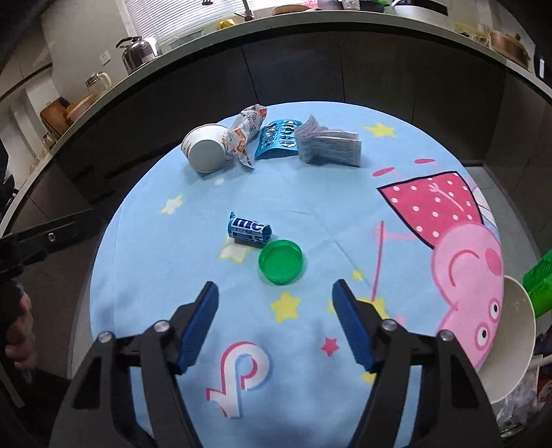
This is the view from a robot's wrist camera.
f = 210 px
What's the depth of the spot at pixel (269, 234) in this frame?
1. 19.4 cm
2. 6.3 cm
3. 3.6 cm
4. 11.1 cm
1.
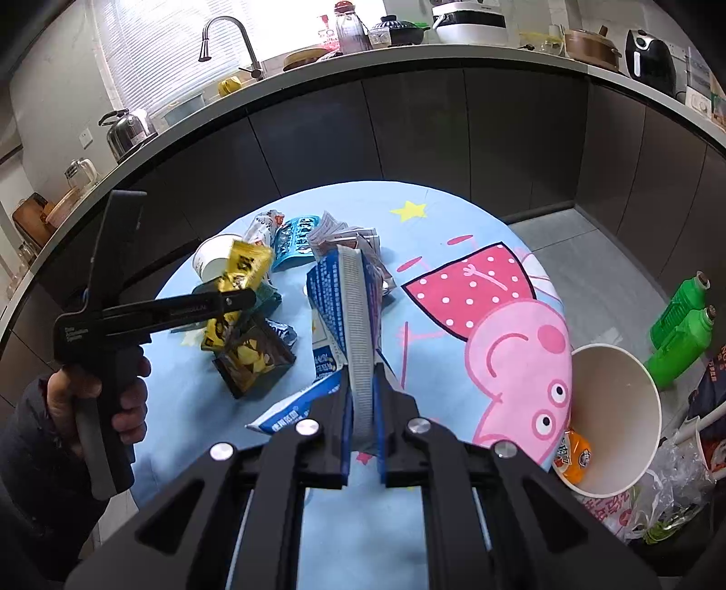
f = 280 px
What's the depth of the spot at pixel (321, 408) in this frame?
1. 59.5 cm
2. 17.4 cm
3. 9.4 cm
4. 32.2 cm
3.
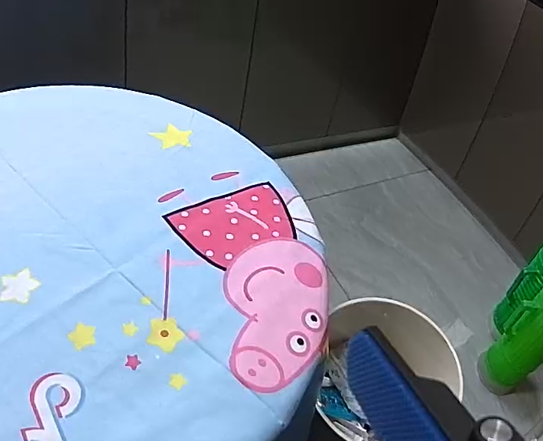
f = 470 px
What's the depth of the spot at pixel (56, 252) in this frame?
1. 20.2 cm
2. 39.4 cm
2.
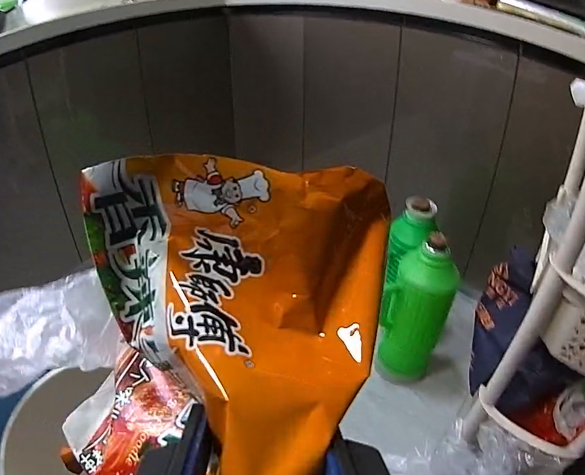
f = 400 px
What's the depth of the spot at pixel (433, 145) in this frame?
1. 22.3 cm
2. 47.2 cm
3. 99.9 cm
3.
